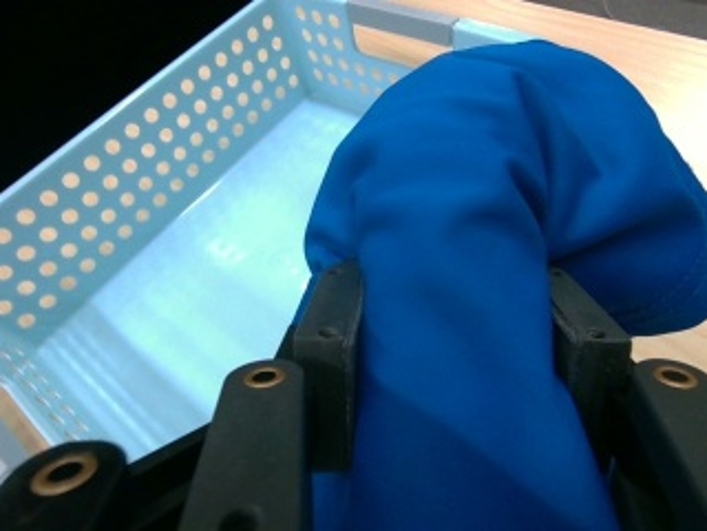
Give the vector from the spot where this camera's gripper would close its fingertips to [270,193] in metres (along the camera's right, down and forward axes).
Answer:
(-0.075, -0.056, 0.229)

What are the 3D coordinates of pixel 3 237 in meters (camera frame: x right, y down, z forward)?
(-0.187, -0.015, 0.274)

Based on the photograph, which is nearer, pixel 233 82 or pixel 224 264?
pixel 224 264

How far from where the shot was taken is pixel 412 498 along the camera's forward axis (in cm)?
6.4

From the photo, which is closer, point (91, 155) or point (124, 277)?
point (91, 155)

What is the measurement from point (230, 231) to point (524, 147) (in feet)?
0.889

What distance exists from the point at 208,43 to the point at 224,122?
52 millimetres

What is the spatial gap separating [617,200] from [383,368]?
0.175 feet

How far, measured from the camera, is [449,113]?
87mm

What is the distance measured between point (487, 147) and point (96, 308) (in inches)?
11.96

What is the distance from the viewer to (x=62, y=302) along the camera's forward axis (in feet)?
1.020

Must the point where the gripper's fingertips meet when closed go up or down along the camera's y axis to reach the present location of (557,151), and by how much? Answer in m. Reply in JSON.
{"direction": "up", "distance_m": 0.027}

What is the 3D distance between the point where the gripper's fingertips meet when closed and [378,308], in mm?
39

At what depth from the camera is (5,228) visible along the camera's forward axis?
273 mm

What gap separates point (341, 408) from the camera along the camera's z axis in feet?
0.230

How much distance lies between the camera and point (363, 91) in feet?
1.139

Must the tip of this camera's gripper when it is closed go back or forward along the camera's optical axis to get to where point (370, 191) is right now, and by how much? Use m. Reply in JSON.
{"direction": "back", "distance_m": 0.025}

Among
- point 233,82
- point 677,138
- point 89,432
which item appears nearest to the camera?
point 89,432

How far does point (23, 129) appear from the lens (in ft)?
2.943

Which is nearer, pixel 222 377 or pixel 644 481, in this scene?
pixel 644 481

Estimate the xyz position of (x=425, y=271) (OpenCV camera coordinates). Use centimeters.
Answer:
(1.1, 0.1, 7.3)

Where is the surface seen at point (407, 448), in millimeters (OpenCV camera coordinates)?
(8, 25, 66)

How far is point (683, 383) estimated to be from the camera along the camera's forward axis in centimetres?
6.4

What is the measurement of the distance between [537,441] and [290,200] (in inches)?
11.25

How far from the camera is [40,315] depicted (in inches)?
11.96

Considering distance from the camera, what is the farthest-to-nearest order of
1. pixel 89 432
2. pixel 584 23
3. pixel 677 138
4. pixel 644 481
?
pixel 584 23, pixel 677 138, pixel 89 432, pixel 644 481
